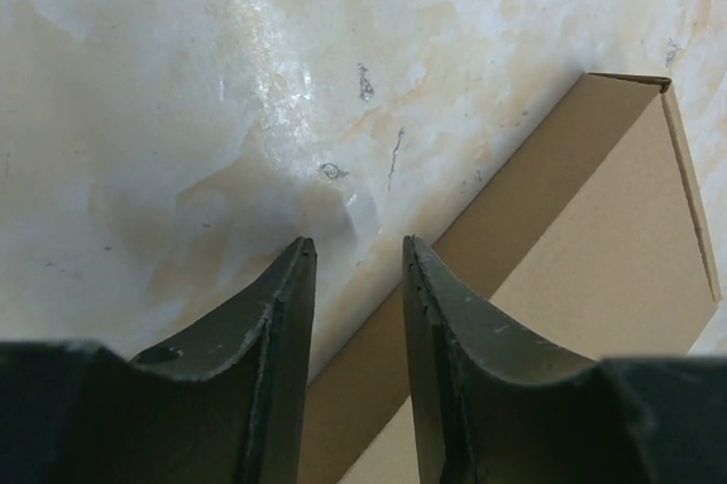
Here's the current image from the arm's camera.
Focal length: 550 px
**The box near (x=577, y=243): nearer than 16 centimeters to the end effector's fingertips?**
Yes.

